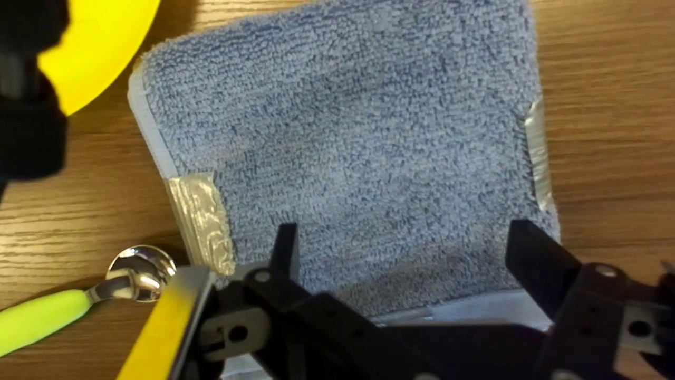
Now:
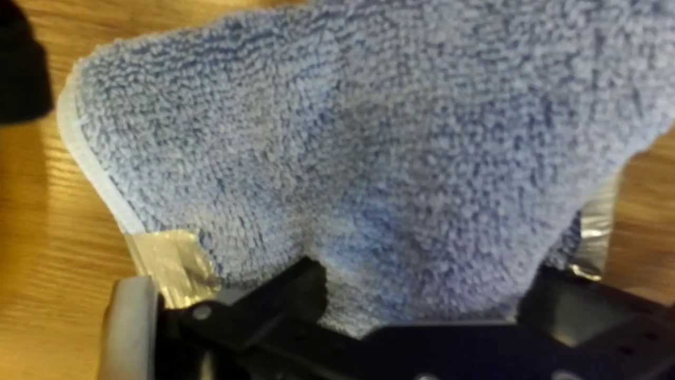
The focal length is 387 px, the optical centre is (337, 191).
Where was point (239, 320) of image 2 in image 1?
on the gripper
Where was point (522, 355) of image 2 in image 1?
on the gripper
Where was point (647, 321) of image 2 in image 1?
on the gripper
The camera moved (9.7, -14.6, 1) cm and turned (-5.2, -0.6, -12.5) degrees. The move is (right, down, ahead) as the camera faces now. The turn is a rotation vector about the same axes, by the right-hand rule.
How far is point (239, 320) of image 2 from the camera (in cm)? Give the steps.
In image 1: it moves with the camera, so can't triangulate
Depth ≈ 9.5 cm
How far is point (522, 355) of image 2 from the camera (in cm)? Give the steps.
In image 1: it moves with the camera, so can't triangulate
Depth ≈ 8.3 cm
